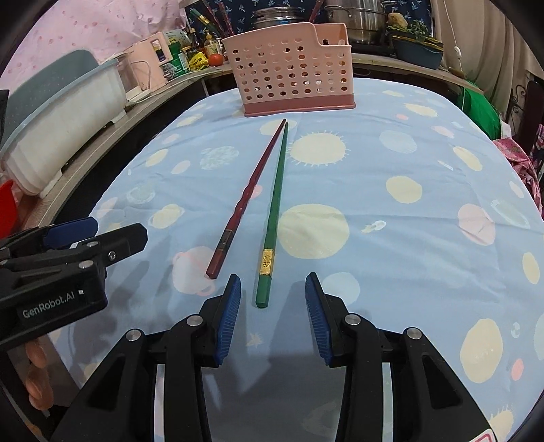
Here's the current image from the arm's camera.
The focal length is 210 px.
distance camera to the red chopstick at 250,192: 0.189 meters
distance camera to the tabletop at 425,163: 0.170 meters
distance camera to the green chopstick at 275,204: 0.173 meters
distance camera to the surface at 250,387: 0.095 meters
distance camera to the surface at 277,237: 0.155 meters
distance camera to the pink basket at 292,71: 0.240 meters
